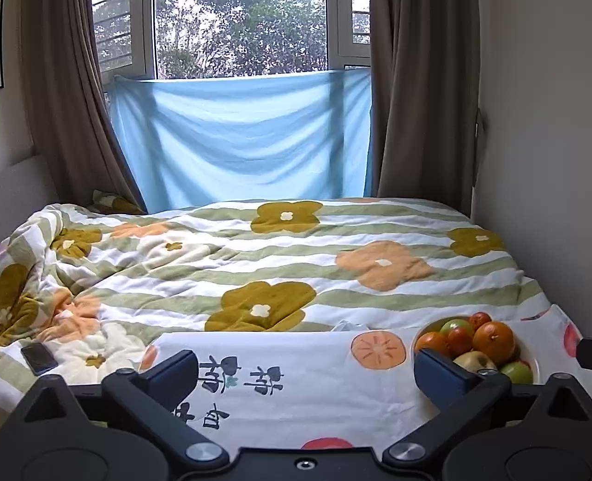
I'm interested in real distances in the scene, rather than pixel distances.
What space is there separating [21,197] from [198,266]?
3.180ft

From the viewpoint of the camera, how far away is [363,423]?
37.1 centimetres

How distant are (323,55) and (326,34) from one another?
11.4 cm

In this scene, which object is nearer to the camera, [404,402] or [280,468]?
[280,468]

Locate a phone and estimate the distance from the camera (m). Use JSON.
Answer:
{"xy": [38, 357], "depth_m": 0.696}

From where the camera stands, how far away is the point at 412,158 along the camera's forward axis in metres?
1.551

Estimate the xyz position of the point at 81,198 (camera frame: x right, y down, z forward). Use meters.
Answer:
(-1.163, -0.257, 1.610)

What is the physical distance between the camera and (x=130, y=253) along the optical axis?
1.131 meters

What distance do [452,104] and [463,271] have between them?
88.9cm

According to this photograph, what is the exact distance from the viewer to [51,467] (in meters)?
0.043

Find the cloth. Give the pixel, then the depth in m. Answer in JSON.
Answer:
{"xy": [312, 393], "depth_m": 0.419}

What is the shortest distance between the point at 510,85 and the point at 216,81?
52.21 inches

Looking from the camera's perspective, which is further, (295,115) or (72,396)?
(295,115)

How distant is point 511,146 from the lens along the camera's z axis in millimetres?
1188

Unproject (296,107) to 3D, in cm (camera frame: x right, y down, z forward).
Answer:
(-0.2, -65.5, 161.0)

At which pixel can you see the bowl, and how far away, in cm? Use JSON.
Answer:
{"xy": [529, 357], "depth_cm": 39.7}

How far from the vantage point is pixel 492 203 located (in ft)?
4.539

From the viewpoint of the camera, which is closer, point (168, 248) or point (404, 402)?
point (404, 402)

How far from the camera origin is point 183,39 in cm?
143.3

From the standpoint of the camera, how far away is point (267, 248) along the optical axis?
117.1 centimetres
